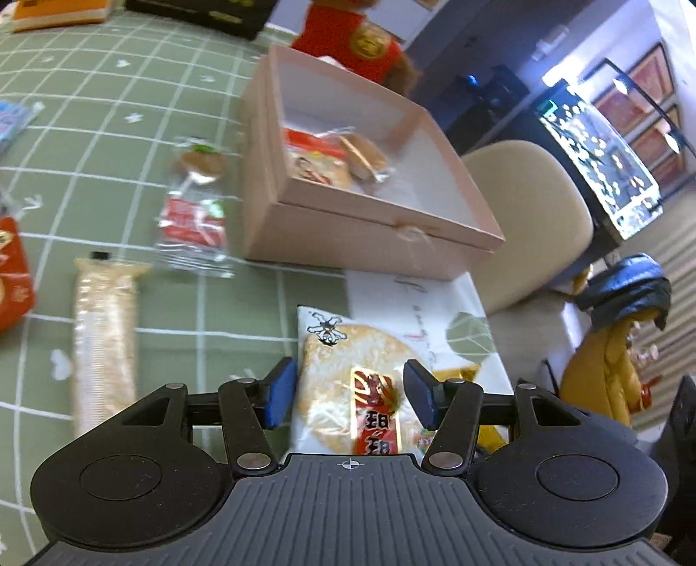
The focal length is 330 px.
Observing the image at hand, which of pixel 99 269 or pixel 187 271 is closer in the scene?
pixel 99 269

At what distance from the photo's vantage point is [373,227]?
0.19 meters

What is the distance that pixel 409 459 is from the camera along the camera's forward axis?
6.3cm

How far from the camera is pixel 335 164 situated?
261mm

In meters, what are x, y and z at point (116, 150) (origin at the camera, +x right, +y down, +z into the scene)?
(-0.164, -0.097, 0.172)

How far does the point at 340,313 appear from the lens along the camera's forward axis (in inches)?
8.37

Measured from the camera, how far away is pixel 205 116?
0.23 meters

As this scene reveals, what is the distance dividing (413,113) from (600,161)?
1.76 m

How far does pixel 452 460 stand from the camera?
60 millimetres

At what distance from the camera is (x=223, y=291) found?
175mm

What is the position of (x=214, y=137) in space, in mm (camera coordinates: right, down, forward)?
(-108, -120, 226)

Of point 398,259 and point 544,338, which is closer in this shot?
point 398,259

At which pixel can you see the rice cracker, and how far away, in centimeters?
(343, 383), 14.5 centimeters

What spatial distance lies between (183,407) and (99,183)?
0.17m

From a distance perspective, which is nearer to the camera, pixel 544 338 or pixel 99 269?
pixel 99 269

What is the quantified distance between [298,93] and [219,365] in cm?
26.4

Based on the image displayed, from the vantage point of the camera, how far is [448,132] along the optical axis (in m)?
1.88

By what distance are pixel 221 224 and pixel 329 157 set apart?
122 millimetres
